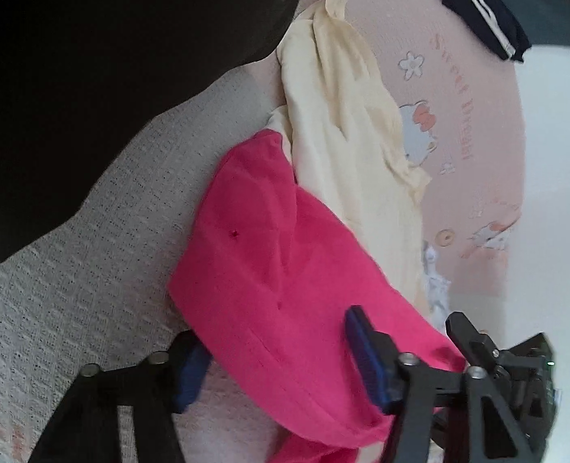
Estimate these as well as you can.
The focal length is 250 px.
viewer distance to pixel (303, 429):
0.08 meters
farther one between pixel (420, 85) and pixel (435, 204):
pixel (435, 204)
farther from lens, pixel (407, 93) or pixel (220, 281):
pixel (407, 93)
